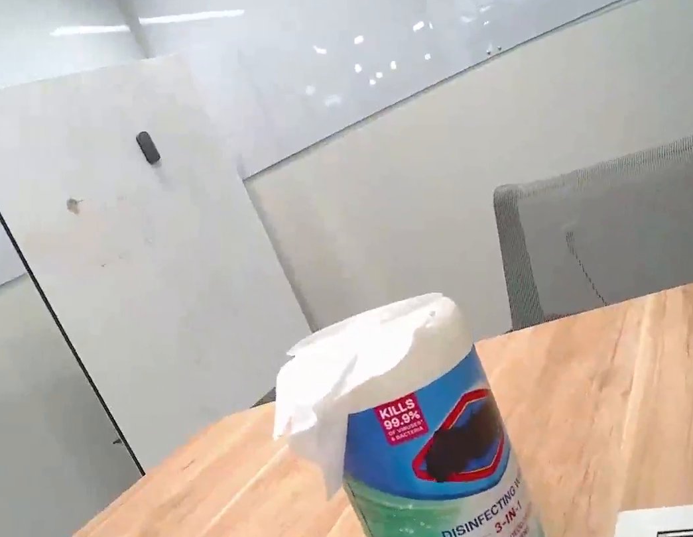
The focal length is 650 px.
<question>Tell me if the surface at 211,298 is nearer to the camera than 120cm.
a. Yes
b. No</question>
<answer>b. No</answer>
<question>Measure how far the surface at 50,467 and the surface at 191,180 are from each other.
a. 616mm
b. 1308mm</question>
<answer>b. 1308mm</answer>
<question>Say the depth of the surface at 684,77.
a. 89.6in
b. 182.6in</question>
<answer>a. 89.6in</answer>
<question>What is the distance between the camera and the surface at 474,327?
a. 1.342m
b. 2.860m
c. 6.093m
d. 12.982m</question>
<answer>b. 2.860m</answer>
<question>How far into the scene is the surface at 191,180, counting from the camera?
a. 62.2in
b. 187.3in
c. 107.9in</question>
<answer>c. 107.9in</answer>
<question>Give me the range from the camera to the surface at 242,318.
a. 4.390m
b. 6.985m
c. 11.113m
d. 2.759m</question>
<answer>d. 2.759m</answer>
